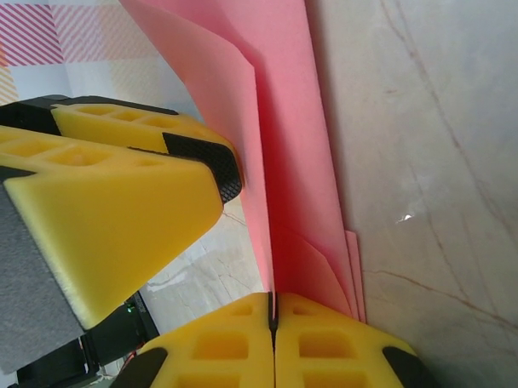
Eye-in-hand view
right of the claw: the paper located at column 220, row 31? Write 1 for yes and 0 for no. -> 0
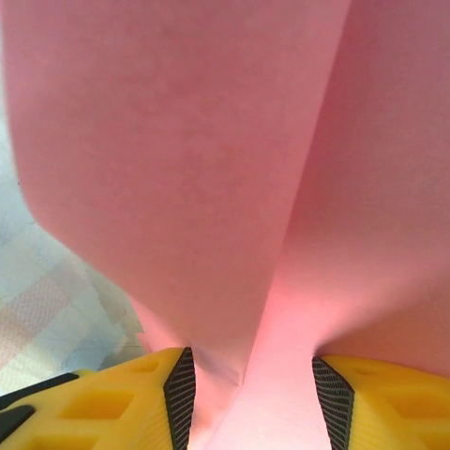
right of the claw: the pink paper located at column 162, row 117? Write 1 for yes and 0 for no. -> 0
